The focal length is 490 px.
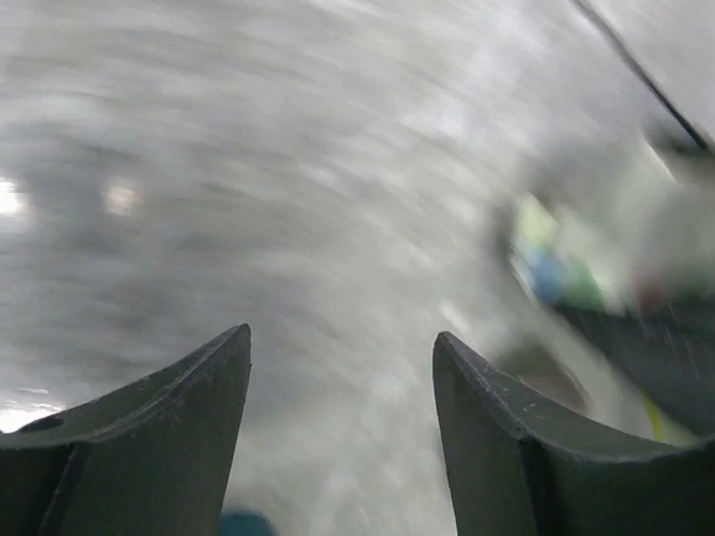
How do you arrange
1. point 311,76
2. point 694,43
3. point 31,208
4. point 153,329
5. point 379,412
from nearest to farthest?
point 31,208 → point 153,329 → point 311,76 → point 379,412 → point 694,43

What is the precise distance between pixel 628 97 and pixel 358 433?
32.3 centimetres

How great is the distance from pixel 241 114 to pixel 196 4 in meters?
0.048

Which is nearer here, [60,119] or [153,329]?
[60,119]

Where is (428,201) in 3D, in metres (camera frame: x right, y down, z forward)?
(0.042, -0.039, 0.287)

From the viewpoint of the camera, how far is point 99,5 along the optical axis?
19.3 centimetres

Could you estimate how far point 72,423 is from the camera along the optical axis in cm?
7.5

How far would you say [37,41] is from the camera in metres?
0.184

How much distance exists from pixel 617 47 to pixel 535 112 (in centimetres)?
10.1

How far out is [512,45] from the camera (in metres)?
0.306

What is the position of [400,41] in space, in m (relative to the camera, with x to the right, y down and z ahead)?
(0.023, -0.122, 0.264)

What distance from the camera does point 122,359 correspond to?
212mm

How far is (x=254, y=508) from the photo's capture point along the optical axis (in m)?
0.253

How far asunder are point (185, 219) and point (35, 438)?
16.4 centimetres

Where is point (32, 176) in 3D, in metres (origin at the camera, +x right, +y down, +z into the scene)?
(-0.126, -0.035, 0.188)

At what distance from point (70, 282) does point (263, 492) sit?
14.4 cm

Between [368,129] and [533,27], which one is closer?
[368,129]

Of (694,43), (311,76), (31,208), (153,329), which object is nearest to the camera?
(31,208)

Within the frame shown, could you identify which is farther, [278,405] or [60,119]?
[278,405]

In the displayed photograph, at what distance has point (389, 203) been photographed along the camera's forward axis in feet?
0.897

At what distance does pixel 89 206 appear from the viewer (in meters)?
0.199

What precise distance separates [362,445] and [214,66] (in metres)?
0.217

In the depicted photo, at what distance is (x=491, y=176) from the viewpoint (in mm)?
311
